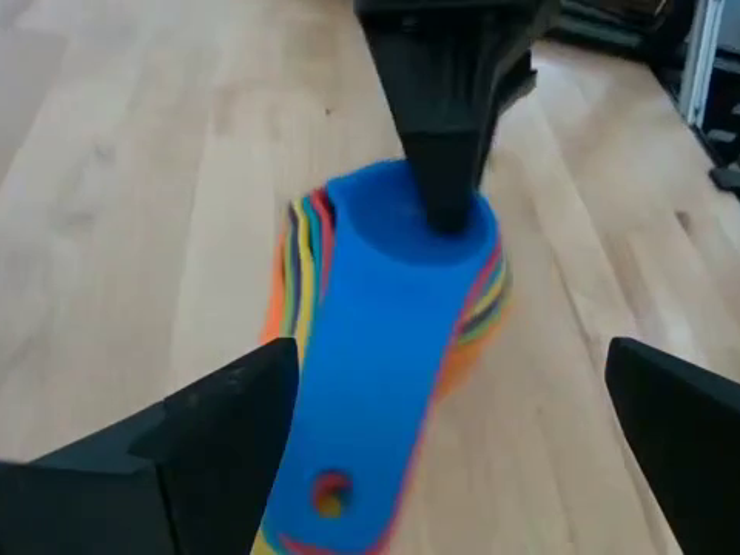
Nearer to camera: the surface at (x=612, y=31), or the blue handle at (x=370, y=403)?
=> the blue handle at (x=370, y=403)
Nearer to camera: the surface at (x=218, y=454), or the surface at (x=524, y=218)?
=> the surface at (x=218, y=454)
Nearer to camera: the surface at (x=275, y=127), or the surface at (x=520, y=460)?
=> the surface at (x=520, y=460)
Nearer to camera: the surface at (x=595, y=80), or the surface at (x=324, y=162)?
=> the surface at (x=324, y=162)
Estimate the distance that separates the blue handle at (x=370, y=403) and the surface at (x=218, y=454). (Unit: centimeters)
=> around 4.7 cm
